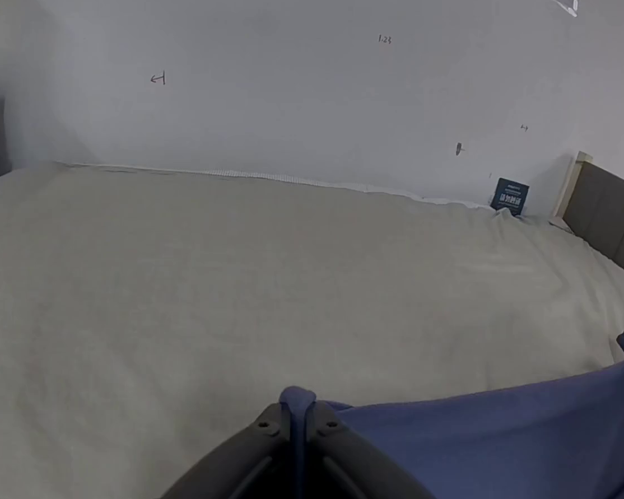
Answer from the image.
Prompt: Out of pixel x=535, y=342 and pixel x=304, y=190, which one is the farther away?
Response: Pixel x=304, y=190.

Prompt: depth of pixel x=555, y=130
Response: 1000 mm.

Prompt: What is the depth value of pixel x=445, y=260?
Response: 575 mm.

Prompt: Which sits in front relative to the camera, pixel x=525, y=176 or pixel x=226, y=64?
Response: Pixel x=226, y=64.

